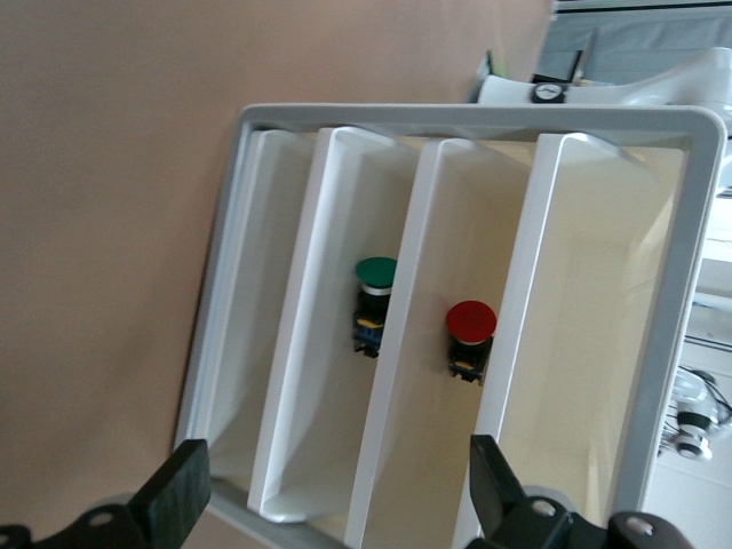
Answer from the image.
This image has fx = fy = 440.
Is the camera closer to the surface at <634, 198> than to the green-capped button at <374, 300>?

yes

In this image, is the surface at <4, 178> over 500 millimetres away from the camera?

no

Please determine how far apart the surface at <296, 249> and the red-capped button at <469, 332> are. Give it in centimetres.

14.8

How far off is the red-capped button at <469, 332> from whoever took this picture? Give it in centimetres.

34.0

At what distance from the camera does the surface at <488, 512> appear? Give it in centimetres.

12.4

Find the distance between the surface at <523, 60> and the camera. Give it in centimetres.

102.3

